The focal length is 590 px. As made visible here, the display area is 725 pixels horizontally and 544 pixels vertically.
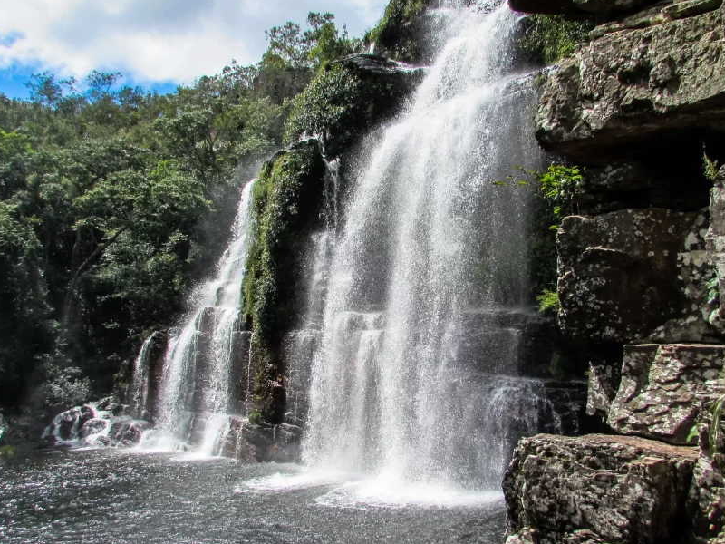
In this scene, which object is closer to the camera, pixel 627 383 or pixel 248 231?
pixel 627 383

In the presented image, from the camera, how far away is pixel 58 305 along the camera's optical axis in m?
25.3

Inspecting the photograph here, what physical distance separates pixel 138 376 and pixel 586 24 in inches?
686

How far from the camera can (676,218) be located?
476 cm

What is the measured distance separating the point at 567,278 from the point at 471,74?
492 inches

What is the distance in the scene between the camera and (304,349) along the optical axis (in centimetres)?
1466

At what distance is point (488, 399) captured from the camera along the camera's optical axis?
406 inches

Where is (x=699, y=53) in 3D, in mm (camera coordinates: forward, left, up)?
(4454, -2538, 1642)

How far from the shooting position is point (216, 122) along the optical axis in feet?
104

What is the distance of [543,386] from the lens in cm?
981

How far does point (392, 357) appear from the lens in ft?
40.4

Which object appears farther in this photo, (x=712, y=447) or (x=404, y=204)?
(x=404, y=204)

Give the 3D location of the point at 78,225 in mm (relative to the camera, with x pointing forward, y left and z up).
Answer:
(25030, 12066, 1972)

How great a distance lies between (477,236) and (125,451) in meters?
11.5

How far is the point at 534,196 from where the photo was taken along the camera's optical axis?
483 inches

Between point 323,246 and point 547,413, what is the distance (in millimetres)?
9062

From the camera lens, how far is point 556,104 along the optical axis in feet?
17.5

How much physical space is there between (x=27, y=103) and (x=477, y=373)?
227ft

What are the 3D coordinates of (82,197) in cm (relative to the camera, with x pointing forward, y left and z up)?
(2609, 1240, 330)

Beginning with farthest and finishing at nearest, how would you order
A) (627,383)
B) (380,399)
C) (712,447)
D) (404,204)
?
(404,204) → (380,399) → (627,383) → (712,447)

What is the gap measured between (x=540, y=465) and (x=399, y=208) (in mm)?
11349

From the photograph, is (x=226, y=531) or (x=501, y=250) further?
(x=501, y=250)

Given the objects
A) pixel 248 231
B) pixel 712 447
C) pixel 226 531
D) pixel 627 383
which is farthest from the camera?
pixel 248 231
